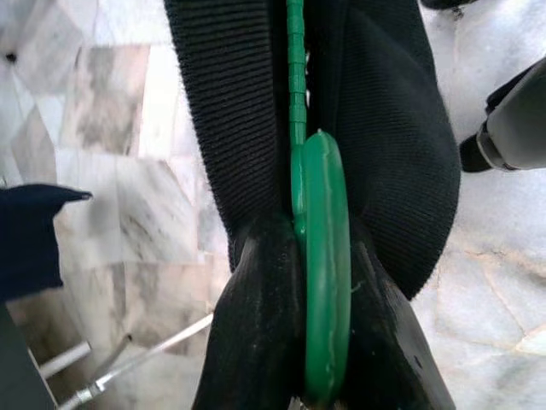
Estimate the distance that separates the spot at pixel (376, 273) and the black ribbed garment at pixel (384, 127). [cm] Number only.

5.7

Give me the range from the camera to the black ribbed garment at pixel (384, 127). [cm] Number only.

10.5

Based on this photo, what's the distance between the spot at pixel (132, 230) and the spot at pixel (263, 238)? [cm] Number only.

111.4

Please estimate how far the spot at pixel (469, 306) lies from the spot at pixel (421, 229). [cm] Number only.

71.7

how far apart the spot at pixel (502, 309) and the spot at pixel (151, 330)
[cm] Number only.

99.9

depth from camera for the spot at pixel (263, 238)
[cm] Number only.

6.9

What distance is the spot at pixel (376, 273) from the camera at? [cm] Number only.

6.3

